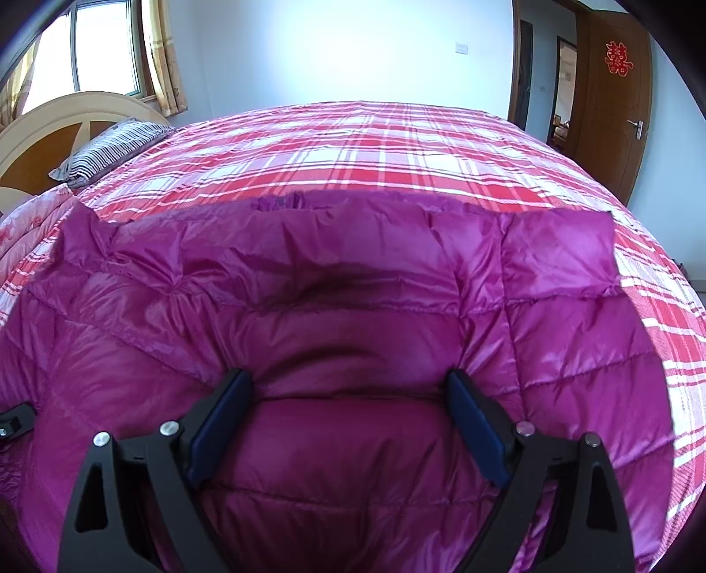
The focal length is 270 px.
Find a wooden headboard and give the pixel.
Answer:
[53,132]

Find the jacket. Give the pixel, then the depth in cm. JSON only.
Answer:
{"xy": [353, 309], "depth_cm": 11.3}

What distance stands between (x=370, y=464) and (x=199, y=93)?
2.569 metres

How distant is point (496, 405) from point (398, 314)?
2.13 inches

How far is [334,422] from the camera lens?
3.56 inches

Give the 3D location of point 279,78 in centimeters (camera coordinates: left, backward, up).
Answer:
(49.8, -149.9, 167.9)

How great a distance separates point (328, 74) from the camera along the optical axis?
4.832 ft

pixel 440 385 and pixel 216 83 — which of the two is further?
pixel 216 83

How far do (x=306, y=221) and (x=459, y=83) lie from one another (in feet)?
7.220

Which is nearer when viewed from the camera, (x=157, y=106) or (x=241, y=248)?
(x=241, y=248)

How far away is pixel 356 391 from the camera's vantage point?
0.100 m

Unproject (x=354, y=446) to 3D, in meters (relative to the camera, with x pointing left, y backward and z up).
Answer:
(-0.003, -0.083, -0.050)

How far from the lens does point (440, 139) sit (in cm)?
41.3

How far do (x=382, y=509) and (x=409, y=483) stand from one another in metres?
0.013

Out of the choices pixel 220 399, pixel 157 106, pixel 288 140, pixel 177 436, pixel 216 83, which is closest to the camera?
pixel 177 436

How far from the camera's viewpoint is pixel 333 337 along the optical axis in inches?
4.19

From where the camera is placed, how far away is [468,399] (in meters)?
0.082

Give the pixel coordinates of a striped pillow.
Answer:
[115,146]

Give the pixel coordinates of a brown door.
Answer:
(613, 102)

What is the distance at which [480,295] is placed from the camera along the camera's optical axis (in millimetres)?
114

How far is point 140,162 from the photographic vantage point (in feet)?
1.868
